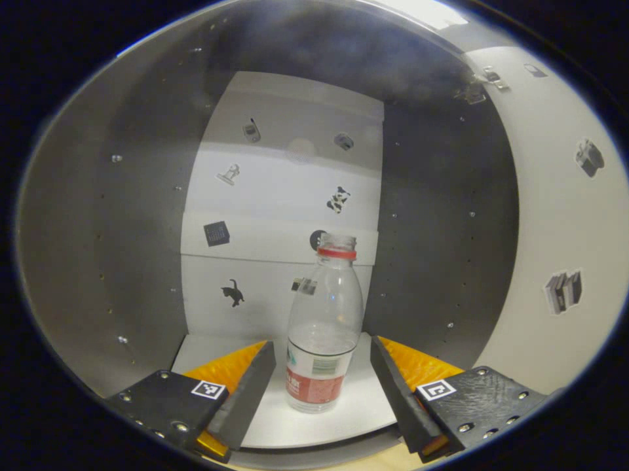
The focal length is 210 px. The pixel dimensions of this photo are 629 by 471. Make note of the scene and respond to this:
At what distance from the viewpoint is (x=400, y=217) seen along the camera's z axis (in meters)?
0.353

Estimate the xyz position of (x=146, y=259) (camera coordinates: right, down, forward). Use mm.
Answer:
(-188, 29, 177)

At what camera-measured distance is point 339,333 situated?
0.146 meters

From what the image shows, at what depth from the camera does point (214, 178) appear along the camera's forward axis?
32.2 centimetres

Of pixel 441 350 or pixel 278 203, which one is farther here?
pixel 278 203

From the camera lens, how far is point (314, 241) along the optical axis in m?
0.379

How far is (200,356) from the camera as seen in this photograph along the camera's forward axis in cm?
24.3

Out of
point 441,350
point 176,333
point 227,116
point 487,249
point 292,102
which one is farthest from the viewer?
point 292,102

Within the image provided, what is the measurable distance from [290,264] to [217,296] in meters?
0.151

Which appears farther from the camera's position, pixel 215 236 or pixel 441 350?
pixel 215 236

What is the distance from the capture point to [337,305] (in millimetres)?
149

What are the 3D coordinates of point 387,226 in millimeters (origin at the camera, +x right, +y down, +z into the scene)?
(142, -20, 389)

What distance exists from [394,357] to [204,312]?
1.128ft

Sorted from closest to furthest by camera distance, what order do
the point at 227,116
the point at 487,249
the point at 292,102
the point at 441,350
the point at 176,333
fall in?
the point at 487,249 < the point at 441,350 < the point at 176,333 < the point at 227,116 < the point at 292,102

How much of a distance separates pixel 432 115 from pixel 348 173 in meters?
0.214

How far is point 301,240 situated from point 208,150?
10.16 inches

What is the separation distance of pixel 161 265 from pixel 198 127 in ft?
0.835

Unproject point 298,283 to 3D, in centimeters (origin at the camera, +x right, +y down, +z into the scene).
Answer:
(-3.0, 10.0, 37.3)

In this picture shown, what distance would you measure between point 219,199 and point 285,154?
150mm

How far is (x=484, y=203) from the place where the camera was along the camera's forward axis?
18.7 centimetres

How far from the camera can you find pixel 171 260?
0.264 metres

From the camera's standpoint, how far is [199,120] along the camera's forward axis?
256 mm
